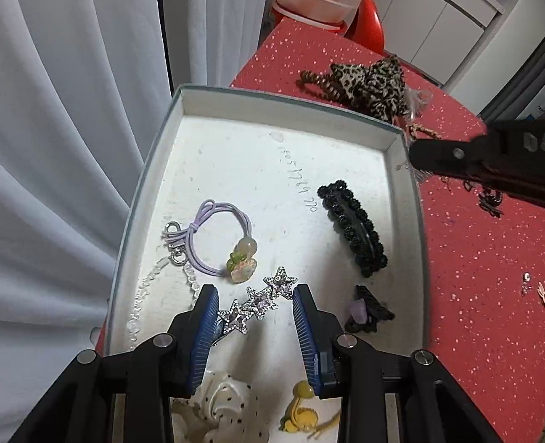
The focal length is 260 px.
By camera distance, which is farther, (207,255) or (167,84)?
(167,84)

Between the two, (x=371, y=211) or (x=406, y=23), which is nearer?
(x=371, y=211)

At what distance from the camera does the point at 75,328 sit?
44.8 centimetres

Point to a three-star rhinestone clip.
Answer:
[257, 303]

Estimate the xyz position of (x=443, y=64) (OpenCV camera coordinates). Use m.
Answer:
(1.151, -1.027, 1.200)

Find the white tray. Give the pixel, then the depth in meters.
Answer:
(152,173), 0.165 meters

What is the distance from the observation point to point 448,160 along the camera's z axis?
104 mm

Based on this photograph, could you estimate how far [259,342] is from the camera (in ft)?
0.522

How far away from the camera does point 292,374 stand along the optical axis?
15.5cm

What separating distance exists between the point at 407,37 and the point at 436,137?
149.8 cm

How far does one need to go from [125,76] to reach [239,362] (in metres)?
0.377

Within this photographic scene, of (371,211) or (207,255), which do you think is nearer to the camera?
(207,255)

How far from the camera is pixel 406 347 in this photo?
0.166 meters

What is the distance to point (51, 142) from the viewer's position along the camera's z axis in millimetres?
189

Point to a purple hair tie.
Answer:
(210, 240)

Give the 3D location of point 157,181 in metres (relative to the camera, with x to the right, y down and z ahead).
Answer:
(-0.085, -0.030, 0.180)

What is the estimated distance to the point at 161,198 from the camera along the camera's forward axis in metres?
0.183

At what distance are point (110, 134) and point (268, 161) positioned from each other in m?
0.247

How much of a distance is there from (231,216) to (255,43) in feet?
3.200

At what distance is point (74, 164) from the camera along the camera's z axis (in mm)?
235
